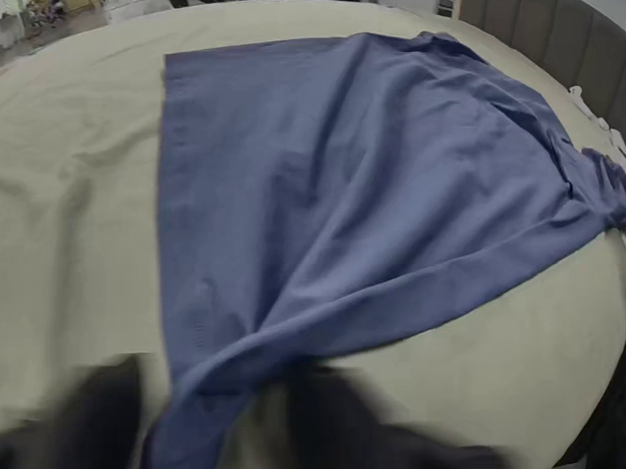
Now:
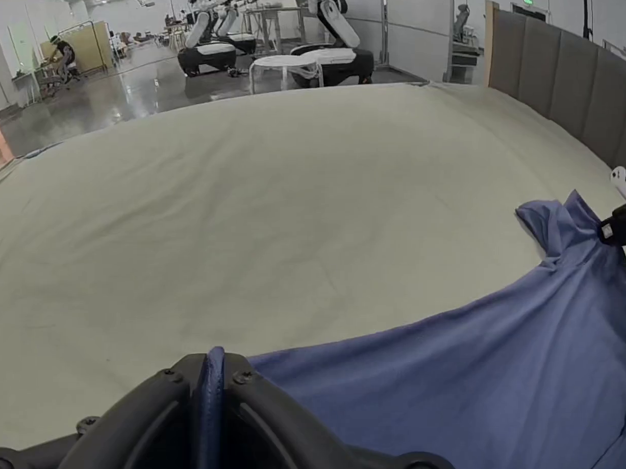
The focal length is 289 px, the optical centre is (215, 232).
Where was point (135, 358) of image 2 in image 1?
[133, 87]
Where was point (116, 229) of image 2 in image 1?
[120, 54]
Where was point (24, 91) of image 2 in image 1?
[9, 32]
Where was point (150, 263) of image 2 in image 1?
[146, 58]
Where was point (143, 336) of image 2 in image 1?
[140, 80]
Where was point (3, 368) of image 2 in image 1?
[21, 124]
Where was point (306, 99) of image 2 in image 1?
[279, 2]
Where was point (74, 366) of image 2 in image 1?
[85, 101]
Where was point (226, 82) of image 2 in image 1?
hidden
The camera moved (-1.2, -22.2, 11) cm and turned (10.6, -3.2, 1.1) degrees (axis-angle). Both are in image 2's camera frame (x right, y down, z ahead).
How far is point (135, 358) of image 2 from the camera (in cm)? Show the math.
Match in image 1: (133, 87)
Lens distortion: too large to triangulate
Depth by eye ≈ 23.3 cm
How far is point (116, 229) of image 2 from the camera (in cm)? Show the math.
Match in image 1: (120, 54)
Lens distortion: too large to triangulate
Depth by eye ≈ 38.0 cm
